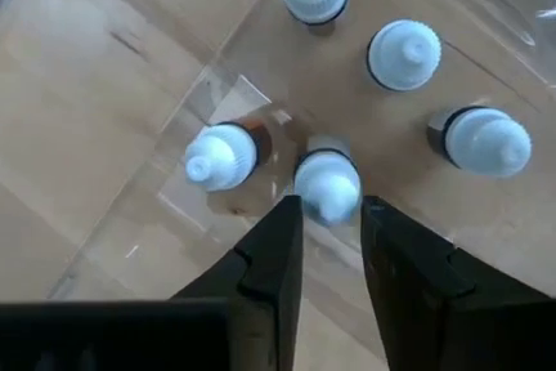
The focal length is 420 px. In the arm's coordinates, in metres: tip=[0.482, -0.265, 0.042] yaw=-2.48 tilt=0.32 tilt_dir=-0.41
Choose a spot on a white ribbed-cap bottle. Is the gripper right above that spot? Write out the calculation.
White ribbed-cap bottle: pixel (327, 178)
Where the gripper would land: (335, 210)
Error right in the picture ≈ -0.002 m
Error up in the picture ≈ 0.008 m
Picture right, in the arm's axes = (cos(yaw), sin(yaw)) = (cos(-2.48), sin(-2.48)) = (-0.789, -0.614)
Picture up, in the arm's axes = (-sin(yaw), cos(yaw)) = (0.614, -0.789)
Move = error right × picture right + error up × picture up = -0.002 × (-0.789, -0.614) + 0.008 × (0.614, -0.789) = (0.006, -0.005) m
Goal = tip + move = (0.482, -0.265) + (0.006, -0.005) = (0.488, -0.270) m
Distance to move = √(0.006² + (-0.005)²) = 0.008 m
Lined up (within 0.02 m)? 0.008 < 0.02, so yes
